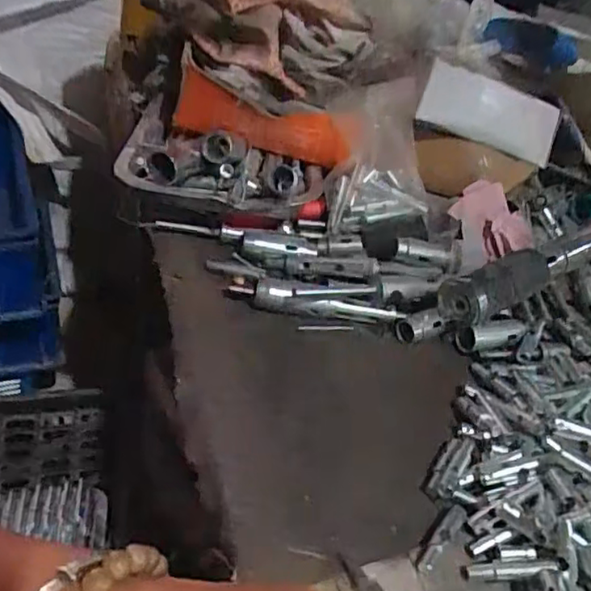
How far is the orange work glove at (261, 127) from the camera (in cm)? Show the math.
Edge pixels: (178, 96), (352, 143)
Real span ≈ 16.1 cm
Span in pixels = √((352 - 178)² + (143 - 96)²) = 180 px
Focal length ≈ 620 px
Distance from the camera = focal length × real span / span in pixels = 620 × 16.1 / 180 = 55.5 cm
